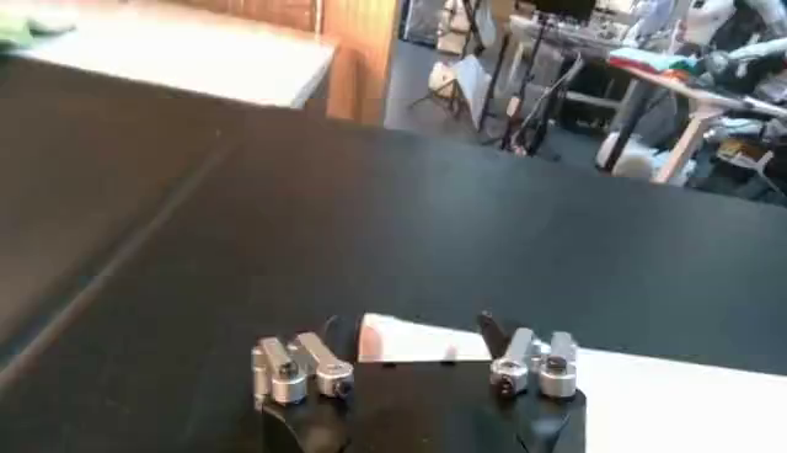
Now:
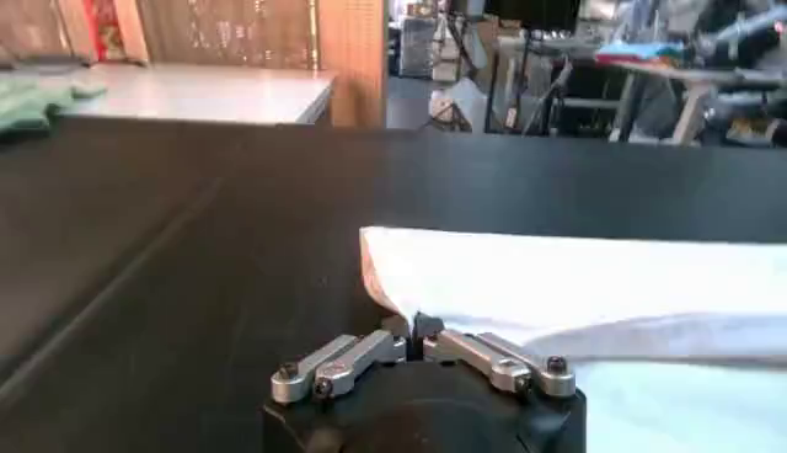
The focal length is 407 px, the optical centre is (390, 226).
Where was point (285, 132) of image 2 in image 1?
[279, 117]
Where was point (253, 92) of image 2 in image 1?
[247, 55]
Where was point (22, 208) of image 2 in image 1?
out of view
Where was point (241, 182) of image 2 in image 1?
[221, 183]
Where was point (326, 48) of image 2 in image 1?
[331, 7]
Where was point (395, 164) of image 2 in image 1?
[398, 178]
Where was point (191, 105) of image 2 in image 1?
[174, 62]
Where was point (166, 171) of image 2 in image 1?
[134, 155]
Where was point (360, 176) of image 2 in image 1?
[358, 191]
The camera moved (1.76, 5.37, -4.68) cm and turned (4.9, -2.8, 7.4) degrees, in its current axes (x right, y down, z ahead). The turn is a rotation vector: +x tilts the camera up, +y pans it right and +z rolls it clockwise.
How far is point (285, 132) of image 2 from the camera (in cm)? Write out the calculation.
Same point in image 1: (279, 117)
Lens distortion: small
Without the rotation = (279, 117) rotated by (-4.9, 2.8, -7.4) degrees = (291, 168)
Disparity in y = 168 - 132 = 36 px
Pixels from centre = 168 - 226 = -58 px
Depth = (focal length × move down - pixels from centre × move ahead) / disparity = (407 × 5.37 - (-58) × (-4.68)) / 36 = (2185.59 - 271.44) / 36 = 1914.15 / 36 = 53.2 cm
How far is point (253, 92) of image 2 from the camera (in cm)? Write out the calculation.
Same point in image 1: (247, 55)
Lens distortion: small
Without the rotation = (247, 55) rotated by (-4.9, 2.8, -7.4) degrees = (255, 114)
Disparity in y = 114 - 92 = 22 px
Pixels from centre = 114 - 226 = -112 px
Depth = (focal length × move down - pixels from centre × move ahead) / disparity = (407 × 5.37 - (-112) × (-4.68)) / 22 = (2185.59 - 524.16) / 22 = 1661.43 / 22 = 75.5 cm
